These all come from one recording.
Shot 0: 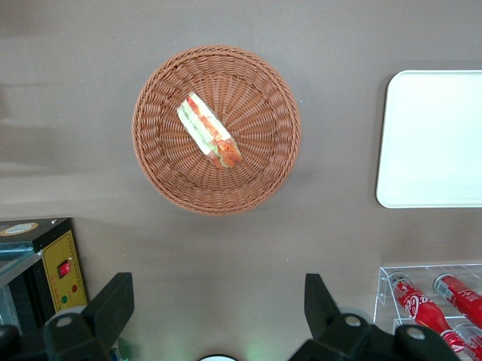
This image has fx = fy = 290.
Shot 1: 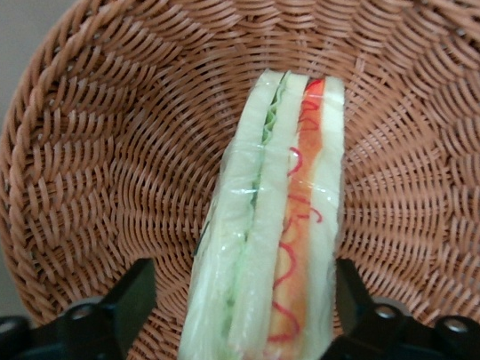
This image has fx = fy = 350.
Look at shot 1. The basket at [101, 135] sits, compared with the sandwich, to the left in the photo.
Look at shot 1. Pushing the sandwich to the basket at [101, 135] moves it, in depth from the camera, farther
